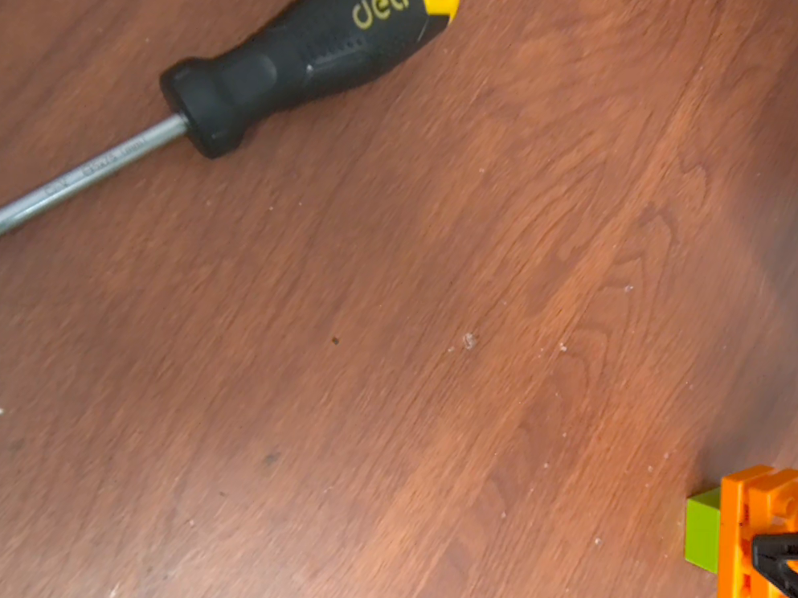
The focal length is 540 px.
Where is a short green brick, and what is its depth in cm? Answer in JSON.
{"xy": [705, 503], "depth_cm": 27.4}
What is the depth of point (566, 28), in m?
0.21
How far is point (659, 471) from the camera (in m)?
0.27
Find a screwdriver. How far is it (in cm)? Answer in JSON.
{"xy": [383, 4], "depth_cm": 14.8}
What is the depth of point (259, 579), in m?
0.17
